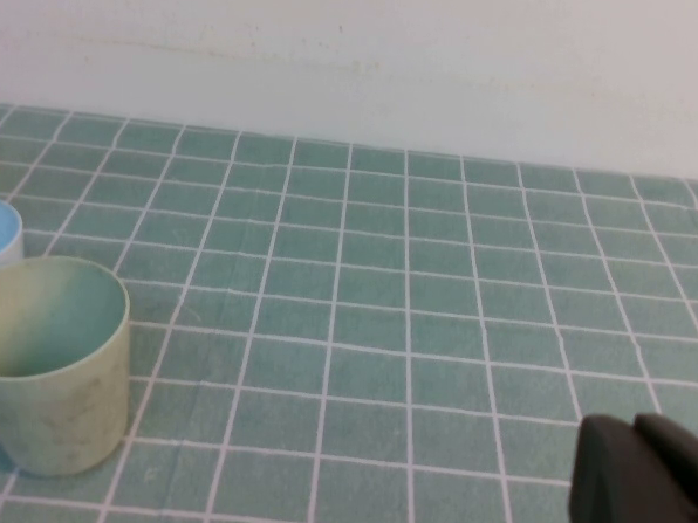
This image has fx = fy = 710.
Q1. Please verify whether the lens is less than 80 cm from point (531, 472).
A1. yes

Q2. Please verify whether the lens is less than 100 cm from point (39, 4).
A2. yes

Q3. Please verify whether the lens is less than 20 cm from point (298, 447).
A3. no

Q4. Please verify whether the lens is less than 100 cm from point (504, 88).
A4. yes

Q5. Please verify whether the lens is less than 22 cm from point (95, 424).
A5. no

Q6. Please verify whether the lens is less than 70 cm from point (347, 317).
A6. yes

